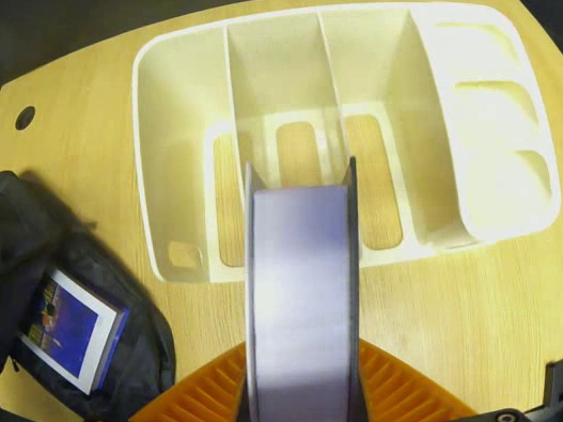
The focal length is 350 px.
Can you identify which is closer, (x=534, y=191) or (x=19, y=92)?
(x=534, y=191)

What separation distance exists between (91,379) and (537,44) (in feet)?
2.91

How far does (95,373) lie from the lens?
34.5 cm

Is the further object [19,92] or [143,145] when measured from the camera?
[19,92]

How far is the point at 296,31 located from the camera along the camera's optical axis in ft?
0.84

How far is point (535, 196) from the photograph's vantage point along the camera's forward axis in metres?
0.21

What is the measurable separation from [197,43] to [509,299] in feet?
1.43

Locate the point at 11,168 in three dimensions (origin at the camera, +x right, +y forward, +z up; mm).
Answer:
(-507, 489, 88)

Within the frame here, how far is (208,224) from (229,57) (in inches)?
8.43

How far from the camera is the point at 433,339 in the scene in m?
0.32

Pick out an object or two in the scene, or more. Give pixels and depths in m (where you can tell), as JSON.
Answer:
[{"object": "schoolbag", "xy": [2, 240], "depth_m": 0.345}, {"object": "table", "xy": [515, 305], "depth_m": 0.309}, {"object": "bookshelf", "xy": [344, 134]}]

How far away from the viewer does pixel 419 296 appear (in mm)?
332

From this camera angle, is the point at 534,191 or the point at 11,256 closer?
the point at 534,191

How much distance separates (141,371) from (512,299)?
440mm

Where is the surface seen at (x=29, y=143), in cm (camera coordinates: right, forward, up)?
(-46.4, 49.2, 13.7)

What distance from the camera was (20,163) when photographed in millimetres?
485

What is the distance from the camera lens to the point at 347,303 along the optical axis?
107mm

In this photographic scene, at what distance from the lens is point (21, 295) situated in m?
0.33
